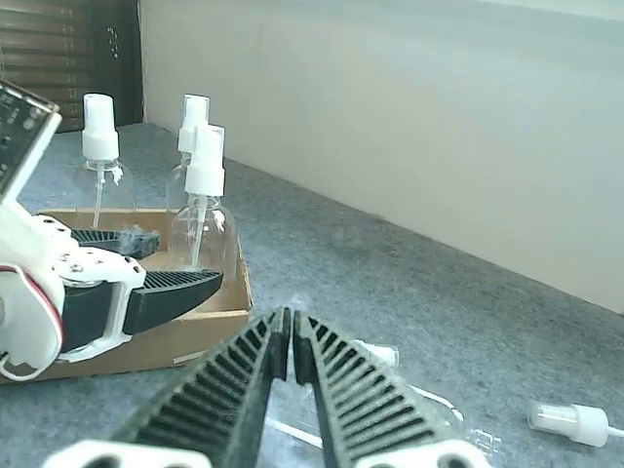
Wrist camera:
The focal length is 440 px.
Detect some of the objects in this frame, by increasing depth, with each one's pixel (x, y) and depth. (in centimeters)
clear plastic bottle: [298, 428], 25.3 cm
white spray nozzle: [205, 175], 25.9 cm
white spray nozzle: [587, 425], 26.1 cm
cardboard box: [178, 341], 26.8 cm
clear plastic bottle: [203, 234], 27.1 cm
white spray nozzle: [390, 355], 29.7 cm
white spray nozzle: [99, 136], 29.9 cm
white spray nozzle: [196, 108], 31.6 cm
clear plastic bottle: [196, 108], 31.6 cm
clear plastic bottle: [103, 183], 31.9 cm

